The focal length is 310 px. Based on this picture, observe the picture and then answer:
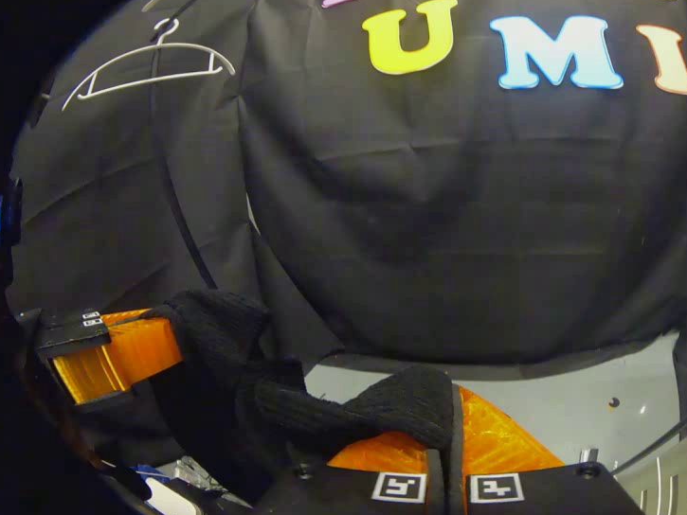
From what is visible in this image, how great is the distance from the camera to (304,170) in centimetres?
93.6

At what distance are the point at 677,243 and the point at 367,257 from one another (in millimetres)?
1027

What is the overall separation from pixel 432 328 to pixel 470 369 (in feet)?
1.133

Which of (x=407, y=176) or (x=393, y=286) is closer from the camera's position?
(x=407, y=176)

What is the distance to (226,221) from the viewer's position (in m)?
0.991

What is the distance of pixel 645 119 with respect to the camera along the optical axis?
15.97 inches

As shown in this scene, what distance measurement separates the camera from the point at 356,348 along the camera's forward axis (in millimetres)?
1198

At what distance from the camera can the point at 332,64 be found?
77.3cm

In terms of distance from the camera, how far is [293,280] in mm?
1116

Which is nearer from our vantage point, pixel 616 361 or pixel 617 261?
pixel 617 261

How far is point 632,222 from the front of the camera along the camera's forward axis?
540mm

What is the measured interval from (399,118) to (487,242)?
1.542ft

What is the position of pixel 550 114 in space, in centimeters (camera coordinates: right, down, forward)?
(48.2, -43.0, 55.5)

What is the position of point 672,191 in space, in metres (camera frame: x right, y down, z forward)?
(0.868, -0.229, 0.439)

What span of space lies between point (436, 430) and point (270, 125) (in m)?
1.055

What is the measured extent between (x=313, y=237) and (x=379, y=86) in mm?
562

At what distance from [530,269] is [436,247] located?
28.8cm

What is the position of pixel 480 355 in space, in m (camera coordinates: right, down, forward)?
(0.488, 0.422, 0.989)

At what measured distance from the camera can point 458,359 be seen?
3.412ft

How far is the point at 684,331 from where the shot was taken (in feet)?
1.979

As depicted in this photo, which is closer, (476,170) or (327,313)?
(476,170)
